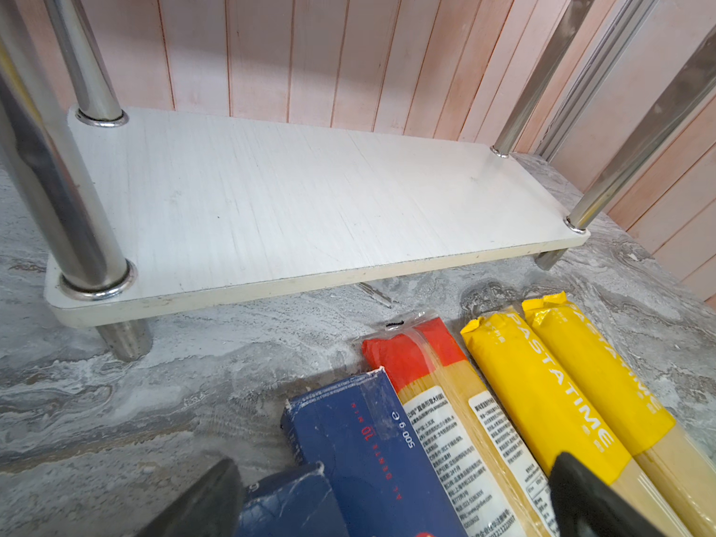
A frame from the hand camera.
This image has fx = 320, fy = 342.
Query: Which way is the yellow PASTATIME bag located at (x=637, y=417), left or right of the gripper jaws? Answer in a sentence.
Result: Relative to the end effector, the yellow PASTATIME bag located at (x=637, y=417) falls on the right.
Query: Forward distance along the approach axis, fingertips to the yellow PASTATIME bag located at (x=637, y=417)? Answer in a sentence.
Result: The approach depth from the fingertips to the yellow PASTATIME bag located at (x=637, y=417) is about 0.147 meters.
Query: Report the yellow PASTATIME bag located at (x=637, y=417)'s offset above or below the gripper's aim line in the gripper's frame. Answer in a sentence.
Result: In the tool frame, the vertical correction needed to align with the yellow PASTATIME bag located at (x=637, y=417) is 0.139 meters down.
